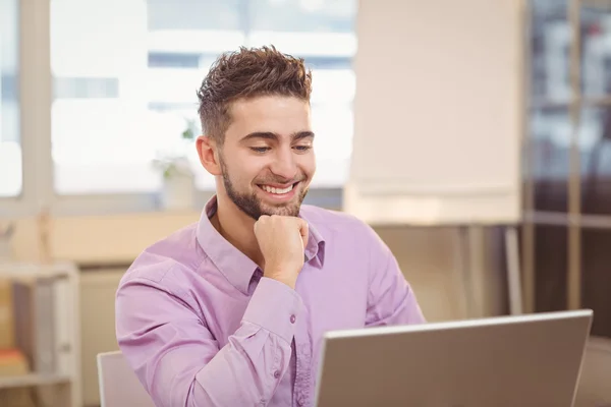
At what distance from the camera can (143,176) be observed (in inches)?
154

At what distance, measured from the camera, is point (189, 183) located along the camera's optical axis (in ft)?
12.8

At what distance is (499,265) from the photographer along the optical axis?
14.2ft

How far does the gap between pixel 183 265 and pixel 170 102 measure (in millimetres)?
2505

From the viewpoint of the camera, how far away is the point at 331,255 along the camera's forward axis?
1.65m

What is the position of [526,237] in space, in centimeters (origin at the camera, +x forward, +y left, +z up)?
(406, -108, -17)

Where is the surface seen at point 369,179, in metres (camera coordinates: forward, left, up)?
(3.66, -0.28, 0.10)

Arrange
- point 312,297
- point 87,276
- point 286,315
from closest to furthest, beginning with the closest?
1. point 286,315
2. point 312,297
3. point 87,276

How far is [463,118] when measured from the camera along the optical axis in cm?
371

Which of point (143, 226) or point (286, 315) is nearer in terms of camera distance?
point (286, 315)

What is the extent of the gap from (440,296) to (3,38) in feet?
8.01

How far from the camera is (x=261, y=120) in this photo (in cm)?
145

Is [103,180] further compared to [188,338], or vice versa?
[103,180]

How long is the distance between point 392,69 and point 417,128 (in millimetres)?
280

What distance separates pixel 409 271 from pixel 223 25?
1543 mm

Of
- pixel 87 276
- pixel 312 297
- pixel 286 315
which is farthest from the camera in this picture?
pixel 87 276

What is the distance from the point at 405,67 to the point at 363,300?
86.9 inches

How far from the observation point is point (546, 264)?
3965 mm

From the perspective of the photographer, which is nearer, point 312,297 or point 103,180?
point 312,297

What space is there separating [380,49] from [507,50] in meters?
0.60

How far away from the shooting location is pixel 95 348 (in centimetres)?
370

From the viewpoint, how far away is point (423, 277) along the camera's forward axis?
430 centimetres

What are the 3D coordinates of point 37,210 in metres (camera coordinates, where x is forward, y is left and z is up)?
(3.74, 1.20, -0.03)
